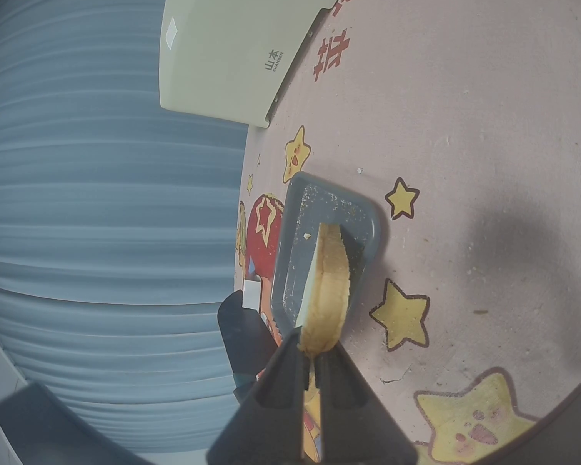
| the spot at <437, 374> depth estimate | 6.4cm |
| the spot at <238, 376> depth estimate | 19.7cm |
| the spot at <452, 341> depth estimate | 6.1cm |
| the spot at <197, 93> depth estimate | 21.7cm |
| the spot at <365, 204> depth estimate | 10.2cm |
| the spot at <220, 300> depth estimate | 112.6cm |
| the spot at <353, 311> distance from the spot at <437, 374> | 6.2cm |
| the spot at <353, 311> observed depth | 11.8cm |
